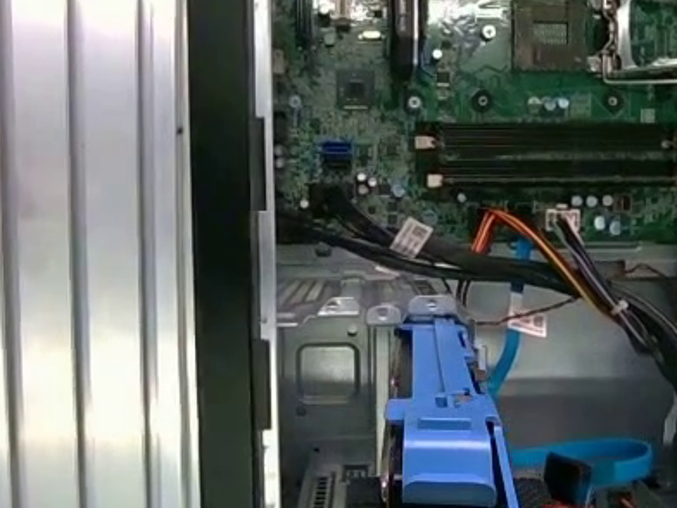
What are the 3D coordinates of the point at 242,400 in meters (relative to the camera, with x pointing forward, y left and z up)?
(0.236, 0.032, -0.049)

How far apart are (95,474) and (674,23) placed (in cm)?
43.0

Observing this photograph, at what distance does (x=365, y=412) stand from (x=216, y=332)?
0.637 ft

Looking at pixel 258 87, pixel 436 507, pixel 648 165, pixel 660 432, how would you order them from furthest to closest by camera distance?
1. pixel 660 432
2. pixel 648 165
3. pixel 258 87
4. pixel 436 507

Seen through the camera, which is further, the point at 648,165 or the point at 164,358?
the point at 164,358

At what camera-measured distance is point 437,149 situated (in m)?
0.374

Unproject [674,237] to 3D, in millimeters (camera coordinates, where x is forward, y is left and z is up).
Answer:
(383, -195, 9)

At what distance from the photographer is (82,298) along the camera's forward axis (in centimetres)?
41.7

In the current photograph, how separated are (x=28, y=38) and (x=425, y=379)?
34.4cm

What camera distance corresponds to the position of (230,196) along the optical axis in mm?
232

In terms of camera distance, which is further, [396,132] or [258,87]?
[396,132]

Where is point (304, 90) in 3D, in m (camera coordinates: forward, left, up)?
(0.382, 0.018, 0.090)

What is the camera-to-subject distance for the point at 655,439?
406mm

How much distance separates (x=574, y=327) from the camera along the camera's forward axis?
40.5 centimetres

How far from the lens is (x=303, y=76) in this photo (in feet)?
1.252

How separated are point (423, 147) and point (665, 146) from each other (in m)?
0.137

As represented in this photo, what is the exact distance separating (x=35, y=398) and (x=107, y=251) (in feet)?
0.323

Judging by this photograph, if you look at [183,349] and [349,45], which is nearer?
[349,45]

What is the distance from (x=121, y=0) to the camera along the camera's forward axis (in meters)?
0.403

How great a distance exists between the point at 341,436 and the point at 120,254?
168 millimetres

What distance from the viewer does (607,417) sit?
40.8cm

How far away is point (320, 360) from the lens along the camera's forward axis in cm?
40.6

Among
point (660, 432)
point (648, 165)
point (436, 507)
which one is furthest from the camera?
point (660, 432)
